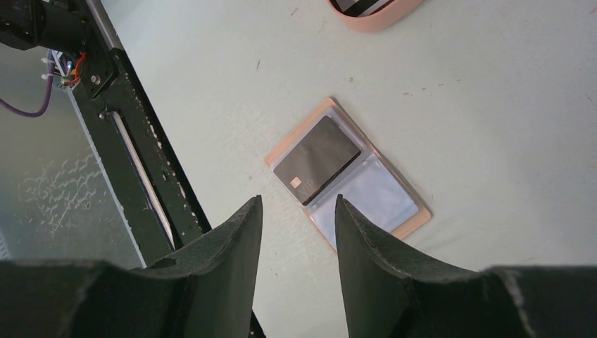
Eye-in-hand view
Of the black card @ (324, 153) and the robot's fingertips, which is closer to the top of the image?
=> The black card @ (324, 153).
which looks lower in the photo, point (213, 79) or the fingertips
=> The fingertips.
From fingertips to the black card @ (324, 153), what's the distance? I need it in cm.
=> 17.0 centimetres.
